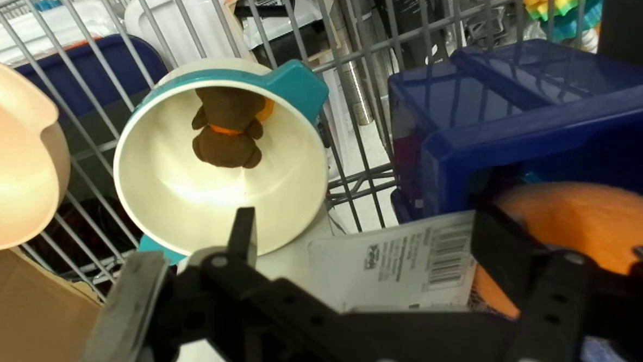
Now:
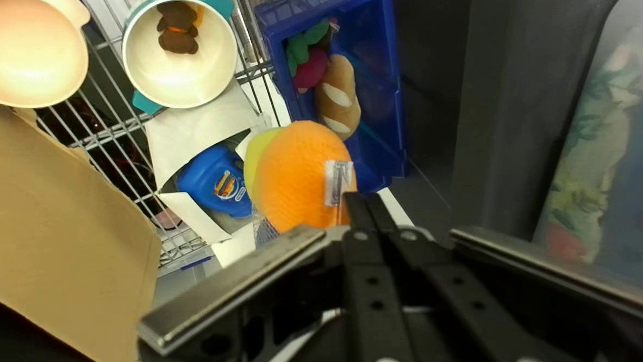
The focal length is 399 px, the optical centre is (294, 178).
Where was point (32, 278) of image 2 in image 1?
out of view
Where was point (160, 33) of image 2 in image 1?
[195, 132]
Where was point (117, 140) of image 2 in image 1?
hidden
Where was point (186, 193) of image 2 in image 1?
out of view
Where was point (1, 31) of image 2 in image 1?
out of view
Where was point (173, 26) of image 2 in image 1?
[218, 124]
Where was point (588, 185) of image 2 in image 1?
out of view
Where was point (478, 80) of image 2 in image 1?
out of view
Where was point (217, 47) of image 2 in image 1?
[296, 155]
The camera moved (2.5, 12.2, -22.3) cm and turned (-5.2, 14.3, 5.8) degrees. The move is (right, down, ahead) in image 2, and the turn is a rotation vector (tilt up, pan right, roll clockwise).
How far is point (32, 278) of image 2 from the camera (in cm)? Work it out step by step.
Same point in image 1: out of view, so can't triangulate
Depth by eye ≈ 38.6 cm
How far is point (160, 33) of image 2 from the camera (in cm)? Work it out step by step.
Same point in image 1: (195, 132)
Lens distortion: small
Without the rotation = (195, 132) rotated by (5.2, -14.3, -5.8) degrees = (71, 105)
Shift in x = 71 - 160 = -89 px
Pixels from centre = 71 - 294 = -223 px
Depth = (focal length × move right - pixels from centre × move ahead) / shift = (399 × 2.5 - (-223) × (-22.3)) / (-89) = (997.5 - 4972.9) / (-89) = -3975.4 / (-89) = 44.7 cm
